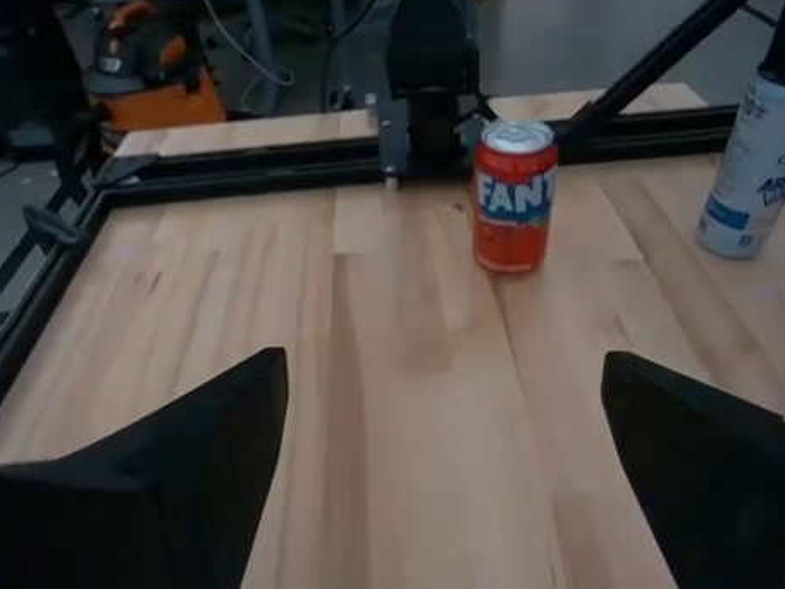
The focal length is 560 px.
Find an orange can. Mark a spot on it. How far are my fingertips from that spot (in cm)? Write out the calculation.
Where the fingertips would meet: pixel (461, 382), depth ≈ 11.0 cm
Orange can: pixel (515, 152), depth ≈ 41.0 cm
Forward = object depth − fingertip depth = 41.0 − 11.0 = 30.0 cm
Right of the fingertips ≈ 6.8 cm
Down from the fingertips ≈ -11.6 cm
Straight-line distance = √(forward² + right² + down²) = √(30.0² + 6.8² + (-11.6)²) = 32.9 cm
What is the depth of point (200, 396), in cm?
7.9
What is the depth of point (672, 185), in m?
0.579
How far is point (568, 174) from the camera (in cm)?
60.5
